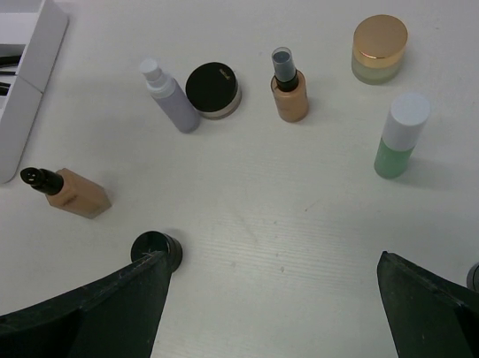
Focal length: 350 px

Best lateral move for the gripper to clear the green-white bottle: left.
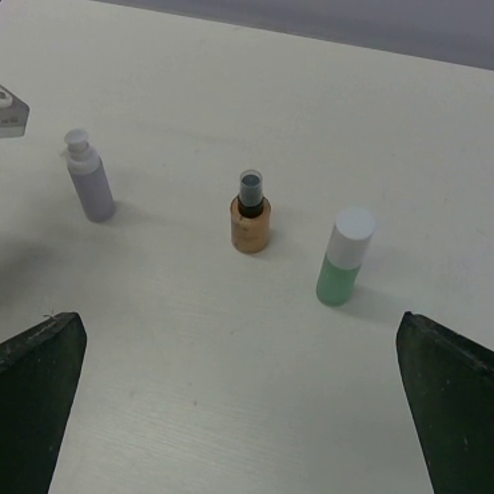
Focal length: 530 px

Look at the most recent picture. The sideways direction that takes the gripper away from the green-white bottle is left.
